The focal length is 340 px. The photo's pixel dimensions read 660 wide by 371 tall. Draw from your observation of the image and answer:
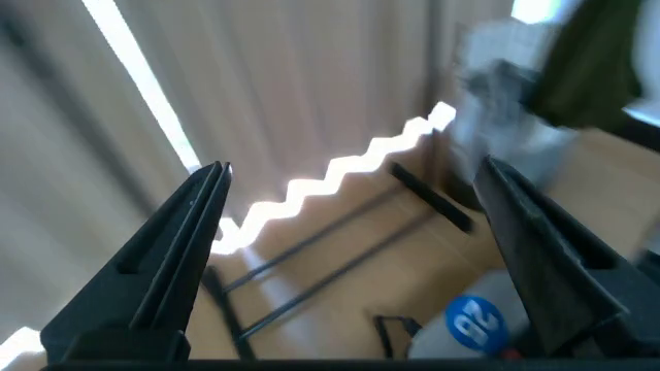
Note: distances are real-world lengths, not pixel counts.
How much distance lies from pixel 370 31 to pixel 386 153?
46.9 centimetres

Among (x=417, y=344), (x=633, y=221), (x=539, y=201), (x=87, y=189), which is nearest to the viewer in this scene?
(x=539, y=201)

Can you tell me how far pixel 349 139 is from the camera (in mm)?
1194

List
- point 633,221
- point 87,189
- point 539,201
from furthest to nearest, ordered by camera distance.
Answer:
point 633,221 → point 87,189 → point 539,201

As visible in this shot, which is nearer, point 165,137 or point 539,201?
point 539,201

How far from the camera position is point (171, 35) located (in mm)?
746

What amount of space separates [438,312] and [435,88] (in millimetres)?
839

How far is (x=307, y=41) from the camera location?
0.916 m

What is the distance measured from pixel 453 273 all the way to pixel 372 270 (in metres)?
0.226

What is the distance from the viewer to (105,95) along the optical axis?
29.39 inches

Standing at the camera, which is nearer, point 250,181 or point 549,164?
point 549,164

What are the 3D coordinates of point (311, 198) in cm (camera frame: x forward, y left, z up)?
(121.7, 5.4, -4.9)

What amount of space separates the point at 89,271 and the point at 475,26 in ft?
4.998

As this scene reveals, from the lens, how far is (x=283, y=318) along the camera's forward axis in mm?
918

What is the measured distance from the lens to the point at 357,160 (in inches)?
50.03

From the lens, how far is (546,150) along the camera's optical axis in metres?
0.815

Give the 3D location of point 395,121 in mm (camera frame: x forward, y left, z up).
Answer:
(1271, -261, 243)

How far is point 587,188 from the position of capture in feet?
3.754

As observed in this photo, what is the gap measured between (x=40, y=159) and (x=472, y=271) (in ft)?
3.659

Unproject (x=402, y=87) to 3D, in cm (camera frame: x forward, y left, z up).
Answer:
(119.5, -27.1, 35.1)

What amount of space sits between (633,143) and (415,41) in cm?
93.5

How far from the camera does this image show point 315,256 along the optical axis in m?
1.040

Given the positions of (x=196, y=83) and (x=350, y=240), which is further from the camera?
(x=350, y=240)
